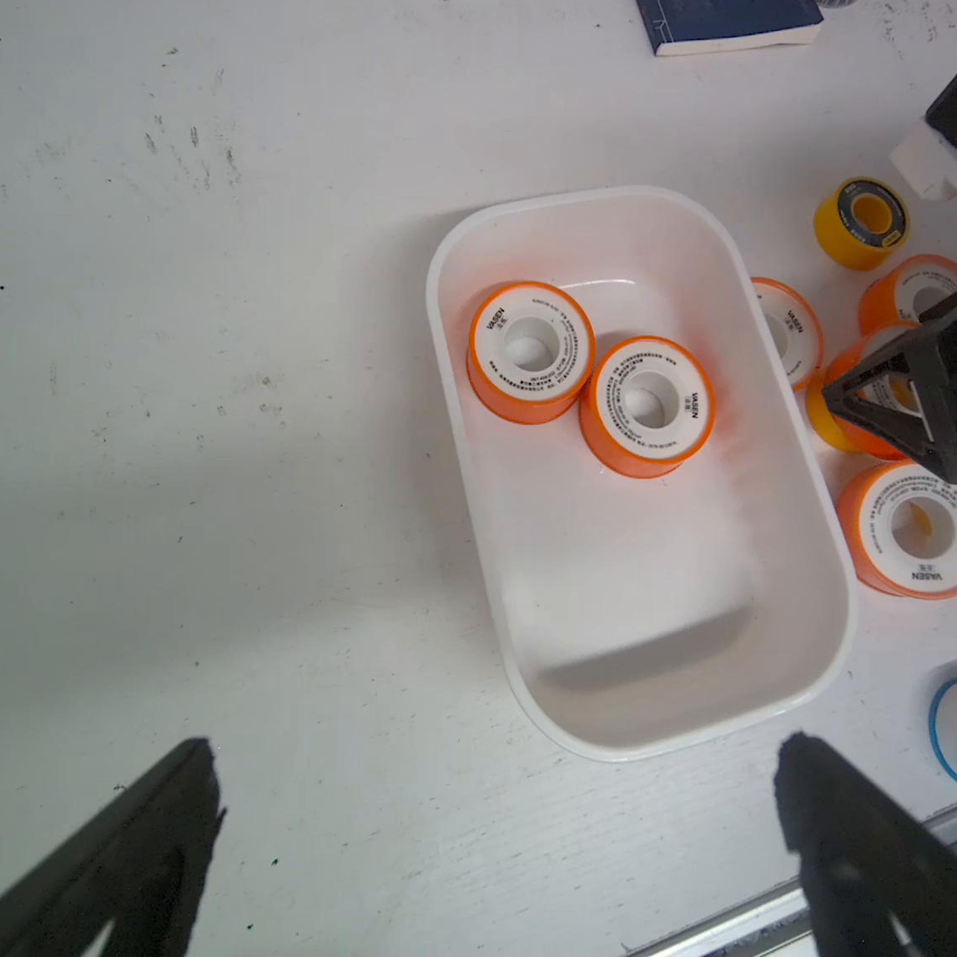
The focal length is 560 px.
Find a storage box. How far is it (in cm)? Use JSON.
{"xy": [677, 737], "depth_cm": 22.6}
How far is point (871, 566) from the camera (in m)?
0.299
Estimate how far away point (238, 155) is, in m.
0.344
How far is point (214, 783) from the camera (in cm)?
9.7
